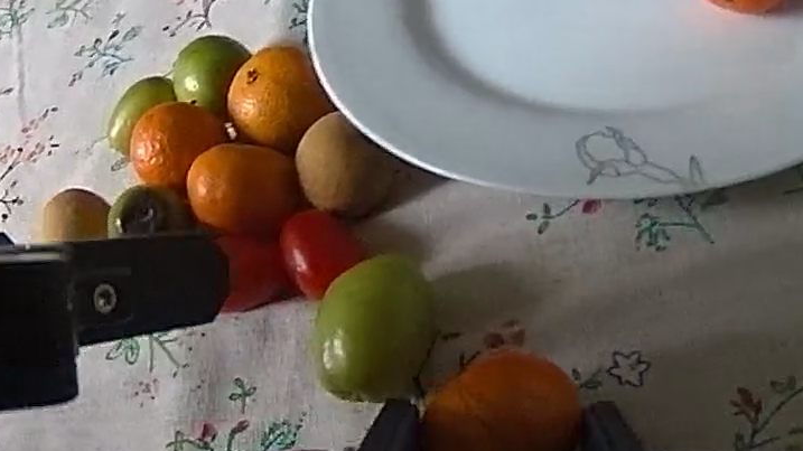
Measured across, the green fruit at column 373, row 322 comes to 2.8 cm.
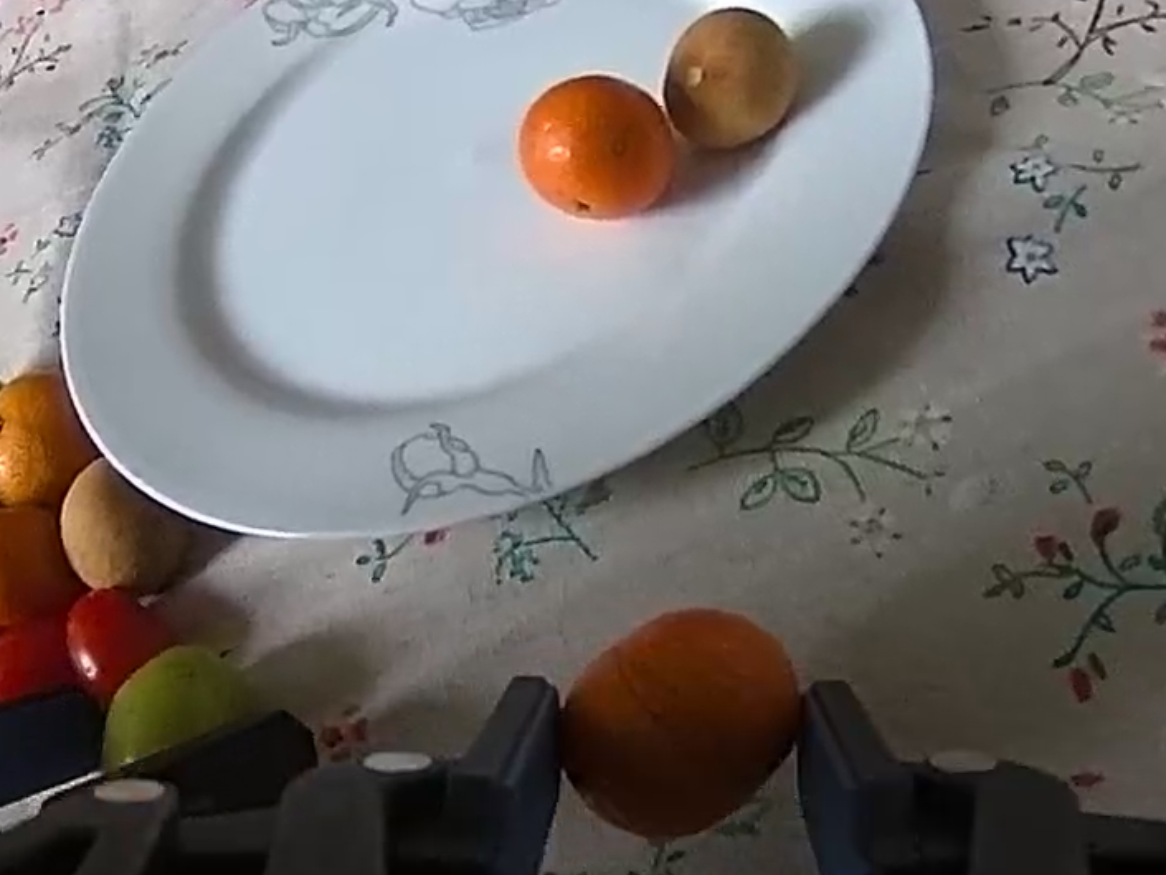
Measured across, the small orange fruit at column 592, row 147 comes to 3.1 cm.
